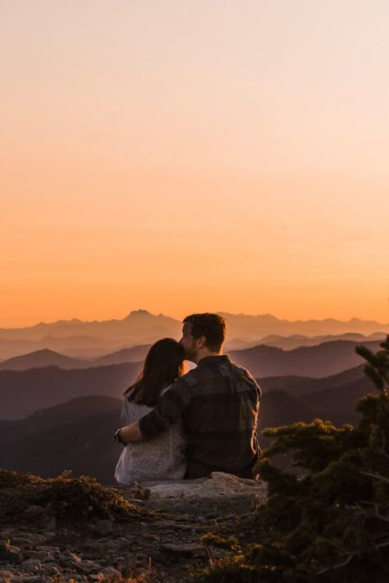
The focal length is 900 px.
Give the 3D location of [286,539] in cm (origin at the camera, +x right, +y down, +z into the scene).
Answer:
(54, 145, 528)

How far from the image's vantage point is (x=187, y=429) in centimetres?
899

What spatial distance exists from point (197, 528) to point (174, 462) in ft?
6.38

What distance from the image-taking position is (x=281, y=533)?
6531 millimetres

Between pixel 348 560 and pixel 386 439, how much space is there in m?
0.70

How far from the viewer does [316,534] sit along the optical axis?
5.16 metres

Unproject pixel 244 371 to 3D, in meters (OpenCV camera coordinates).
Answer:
(0.52, 0.82, 9.24)

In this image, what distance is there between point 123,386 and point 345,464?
5256mm

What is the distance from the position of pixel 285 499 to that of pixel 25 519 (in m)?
2.39

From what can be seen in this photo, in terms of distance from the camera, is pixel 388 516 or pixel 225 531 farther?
pixel 225 531

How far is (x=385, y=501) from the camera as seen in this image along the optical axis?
5.02 meters

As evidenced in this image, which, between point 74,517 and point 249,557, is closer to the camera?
point 249,557

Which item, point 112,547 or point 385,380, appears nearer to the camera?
point 385,380

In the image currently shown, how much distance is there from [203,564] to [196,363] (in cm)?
315

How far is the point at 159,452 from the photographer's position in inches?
354

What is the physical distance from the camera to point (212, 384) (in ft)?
28.9

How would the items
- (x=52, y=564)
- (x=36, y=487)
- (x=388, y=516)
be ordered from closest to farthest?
(x=388, y=516) → (x=52, y=564) → (x=36, y=487)

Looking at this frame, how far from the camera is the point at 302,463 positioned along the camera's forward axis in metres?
5.76

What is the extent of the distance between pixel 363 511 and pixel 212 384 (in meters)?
3.98

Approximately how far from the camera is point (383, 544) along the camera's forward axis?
4.88 m

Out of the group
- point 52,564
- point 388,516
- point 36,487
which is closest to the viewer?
point 388,516

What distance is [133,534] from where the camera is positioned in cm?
691

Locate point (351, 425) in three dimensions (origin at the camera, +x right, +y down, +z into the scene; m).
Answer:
(1.00, 0.85, 5.72)
